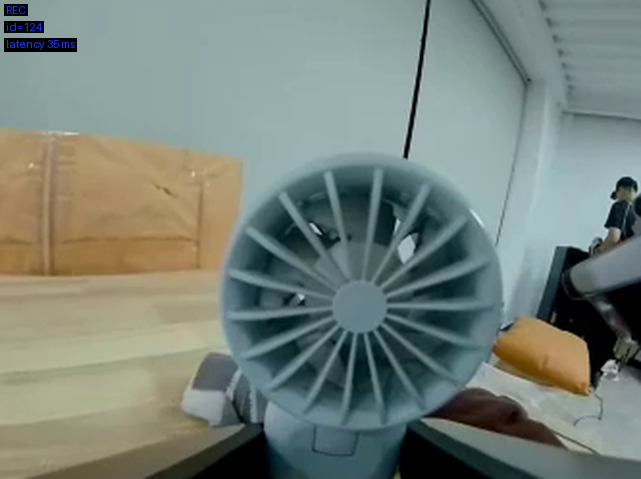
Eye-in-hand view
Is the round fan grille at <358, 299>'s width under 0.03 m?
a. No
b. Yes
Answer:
a
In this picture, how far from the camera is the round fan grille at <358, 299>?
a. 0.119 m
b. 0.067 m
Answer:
b
